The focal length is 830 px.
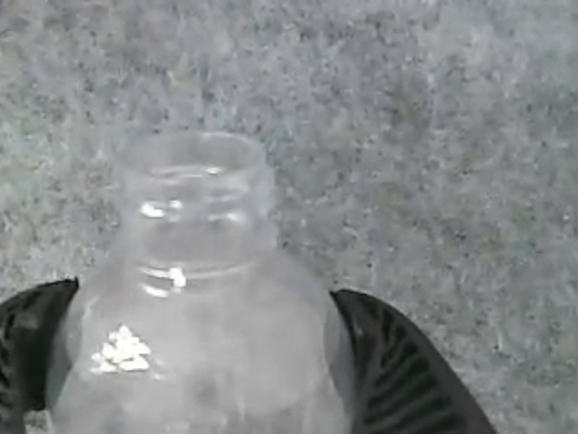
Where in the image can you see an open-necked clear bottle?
[194, 378]

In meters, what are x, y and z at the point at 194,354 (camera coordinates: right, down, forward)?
(-0.014, 0.021, 0.124)

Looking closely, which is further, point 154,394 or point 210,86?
point 210,86

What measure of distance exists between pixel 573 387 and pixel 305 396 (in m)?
0.08

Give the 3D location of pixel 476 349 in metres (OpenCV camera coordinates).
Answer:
(0.040, 0.028, 0.186)

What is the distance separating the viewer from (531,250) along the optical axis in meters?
0.19

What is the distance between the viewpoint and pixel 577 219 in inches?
7.35

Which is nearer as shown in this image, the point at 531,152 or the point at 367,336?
the point at 367,336

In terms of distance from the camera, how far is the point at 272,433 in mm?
125

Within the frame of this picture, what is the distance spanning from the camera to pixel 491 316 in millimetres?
186

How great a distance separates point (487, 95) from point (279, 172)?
0.161ft

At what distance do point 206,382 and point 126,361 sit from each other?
0.01 m

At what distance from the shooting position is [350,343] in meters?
0.12

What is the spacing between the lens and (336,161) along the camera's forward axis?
187mm

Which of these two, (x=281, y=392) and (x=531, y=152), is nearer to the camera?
(x=281, y=392)

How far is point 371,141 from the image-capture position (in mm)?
187

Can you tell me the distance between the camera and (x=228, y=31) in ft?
0.61

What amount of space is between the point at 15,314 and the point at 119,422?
0.02 meters
